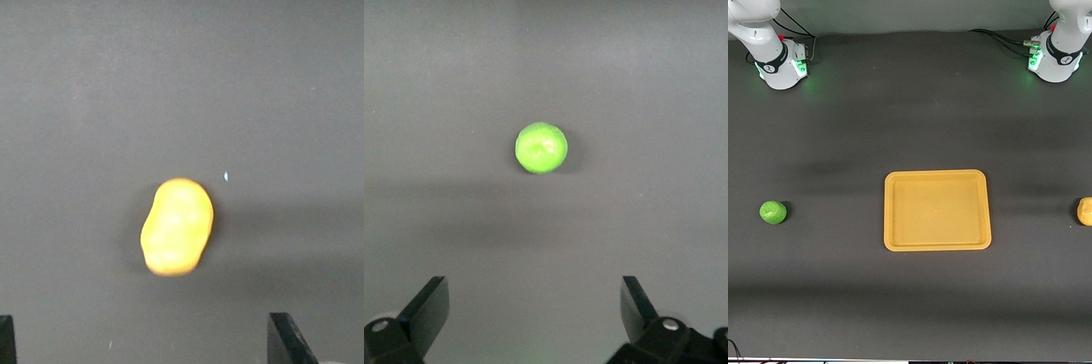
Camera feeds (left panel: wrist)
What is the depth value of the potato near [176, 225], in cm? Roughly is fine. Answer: 40cm
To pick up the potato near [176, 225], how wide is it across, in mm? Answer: 61mm
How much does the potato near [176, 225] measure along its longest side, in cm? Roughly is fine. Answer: 10cm
